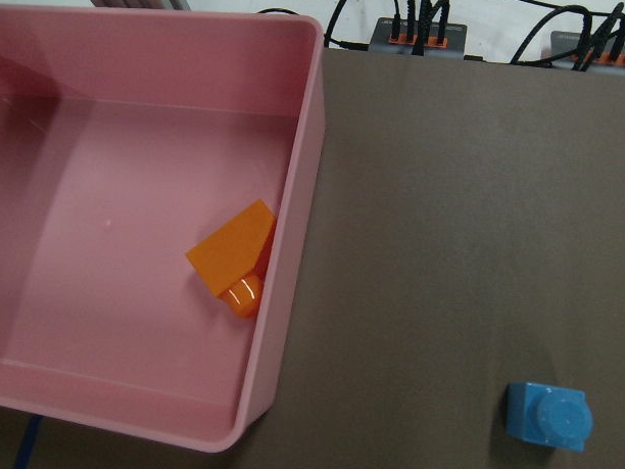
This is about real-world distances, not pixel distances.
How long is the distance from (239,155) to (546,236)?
0.760ft

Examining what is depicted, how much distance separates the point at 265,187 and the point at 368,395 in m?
0.166

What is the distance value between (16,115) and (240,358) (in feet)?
0.964

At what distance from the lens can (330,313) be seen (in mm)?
325

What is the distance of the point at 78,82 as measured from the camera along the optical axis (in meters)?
0.386

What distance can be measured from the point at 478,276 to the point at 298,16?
20.3 centimetres

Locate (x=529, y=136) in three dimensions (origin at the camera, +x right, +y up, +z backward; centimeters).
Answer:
(16.0, 7.2, -34.5)

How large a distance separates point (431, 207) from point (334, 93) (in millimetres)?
122

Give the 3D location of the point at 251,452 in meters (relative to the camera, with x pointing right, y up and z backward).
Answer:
(-0.039, -0.141, -0.306)

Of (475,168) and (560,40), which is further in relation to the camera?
(560,40)

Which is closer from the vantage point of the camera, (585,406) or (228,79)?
(585,406)

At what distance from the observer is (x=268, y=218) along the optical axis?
0.318m

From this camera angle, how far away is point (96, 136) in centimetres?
39.4

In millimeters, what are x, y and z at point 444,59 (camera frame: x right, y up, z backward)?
(105, 139, -374)

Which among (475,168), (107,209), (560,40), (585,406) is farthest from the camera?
(560,40)

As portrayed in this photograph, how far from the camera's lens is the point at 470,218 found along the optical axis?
333 millimetres

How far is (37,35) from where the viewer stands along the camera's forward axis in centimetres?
33.8

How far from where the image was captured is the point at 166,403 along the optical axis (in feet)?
1.008

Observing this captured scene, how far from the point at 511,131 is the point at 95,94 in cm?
33.7

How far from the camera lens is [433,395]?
302 millimetres

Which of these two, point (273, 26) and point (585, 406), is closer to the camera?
point (585, 406)

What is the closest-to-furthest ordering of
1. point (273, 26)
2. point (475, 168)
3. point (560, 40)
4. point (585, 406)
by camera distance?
point (585, 406), point (273, 26), point (475, 168), point (560, 40)

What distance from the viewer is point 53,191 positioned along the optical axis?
0.383m
